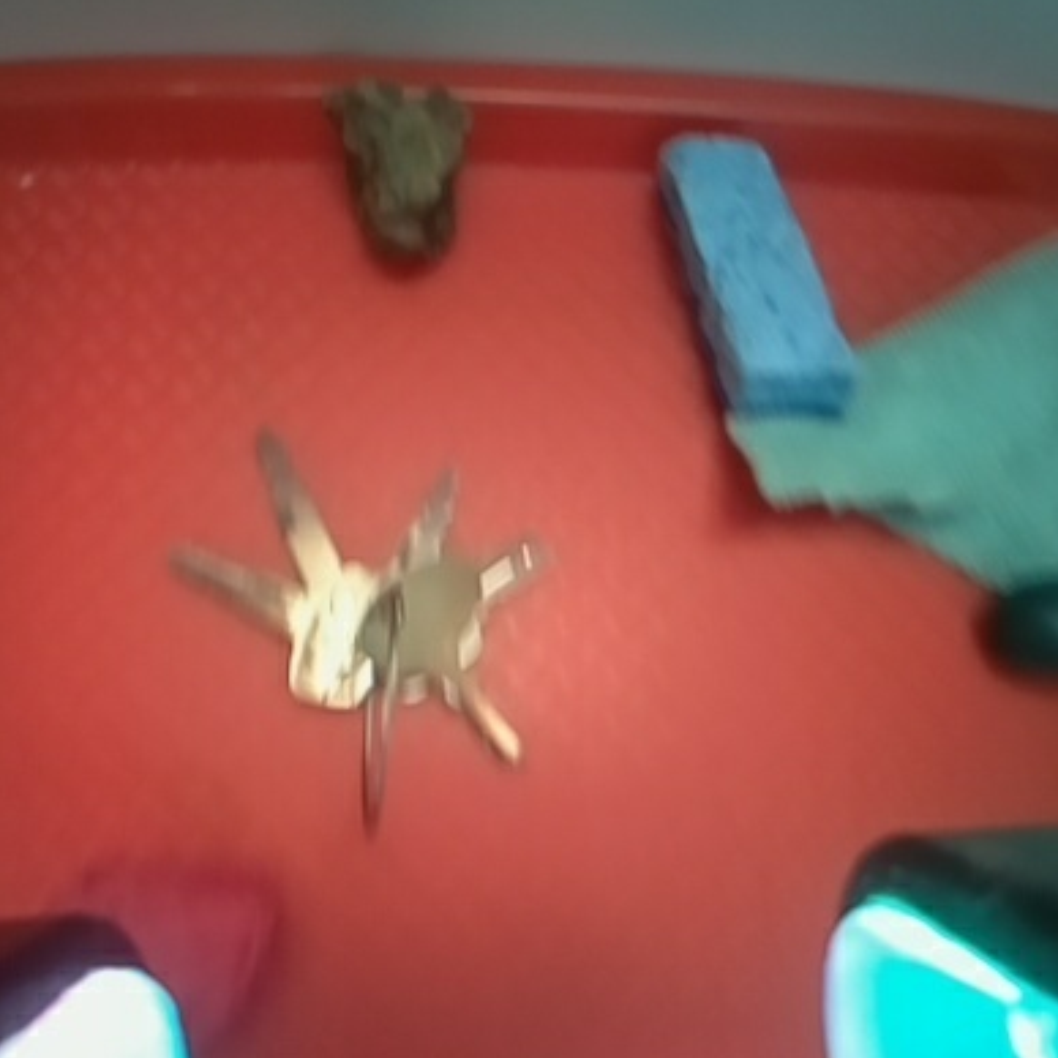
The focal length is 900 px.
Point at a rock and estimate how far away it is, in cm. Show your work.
Location: (402, 159)
Edge pixels: (390, 85), (436, 254)
Size in pixels = sqrt((436 - 390)**2 + (254 - 85)**2) = 175 px
Real size ~ 4.0 cm
Distance from the camera = focal length * real size / size in pixels = 900 * 4.0 / 175 = 20.6 cm
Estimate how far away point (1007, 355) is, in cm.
21.5
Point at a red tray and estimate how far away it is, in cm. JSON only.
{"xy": [20, 293], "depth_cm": 21.1}
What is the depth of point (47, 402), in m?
0.208
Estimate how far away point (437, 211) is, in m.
0.213
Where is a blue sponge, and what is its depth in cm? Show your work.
Location: (751, 276)
Edge pixels: (694, 296), (814, 260)
Size in pixels = sqrt((814 - 694)**2 + (296 - 260)**2) = 125 px
Real size ~ 2.9 cm
Distance from the camera = focal length * real size / size in pixels = 900 * 2.9 / 125 = 20.9 cm
